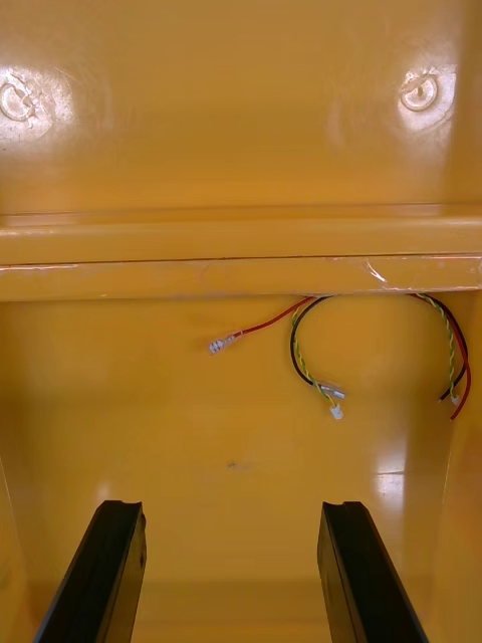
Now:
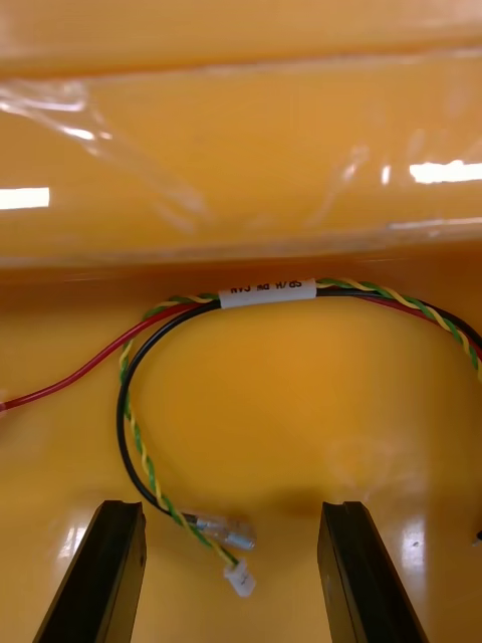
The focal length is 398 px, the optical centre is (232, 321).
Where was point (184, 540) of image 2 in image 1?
[313, 396]
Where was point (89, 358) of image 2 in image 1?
[280, 315]
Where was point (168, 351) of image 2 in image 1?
[314, 312]
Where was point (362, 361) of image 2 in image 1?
[396, 318]
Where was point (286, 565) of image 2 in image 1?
[357, 408]
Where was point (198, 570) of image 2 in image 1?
[317, 410]
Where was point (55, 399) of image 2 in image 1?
[263, 333]
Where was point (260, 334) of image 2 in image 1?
[354, 306]
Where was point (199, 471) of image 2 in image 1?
[322, 365]
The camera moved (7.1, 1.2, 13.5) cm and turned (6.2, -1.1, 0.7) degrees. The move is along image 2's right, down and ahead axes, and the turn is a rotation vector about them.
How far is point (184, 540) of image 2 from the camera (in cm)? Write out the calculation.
In image 1: (313, 396)
Lens distortion: small
Without the rotation = (313, 396) rotated by (-6.2, 1.1, -0.7) degrees = (324, 441)
Shift in x = 324 - 184 = 140 px
Pixels from centre = 324 - 232 = 92 px
Depth = (focal length * move right - pixels from centre * move ahead) / shift = (398 * 7.1 - 92 * 13.5) / 140 = (2825.8 - 1242) / 140 = 1583.8 / 140 = 11.3 cm
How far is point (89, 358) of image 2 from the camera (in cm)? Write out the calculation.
In image 1: (280, 315)
Lens distortion: small
Without the rotation = (280, 315) rotated by (-6.2, 1.1, -0.7) degrees = (288, 358)
Shift in x = 288 - 89 = 199 px
Pixels from centre = 288 - 232 = 56 px
Depth = (focal length * move right - pixels from centre * move ahead) / shift = (398 * 7.1 - 56 * 13.5) / 199 = (2825.8 - 756) / 199 = 2069.8 / 199 = 10.4 cm
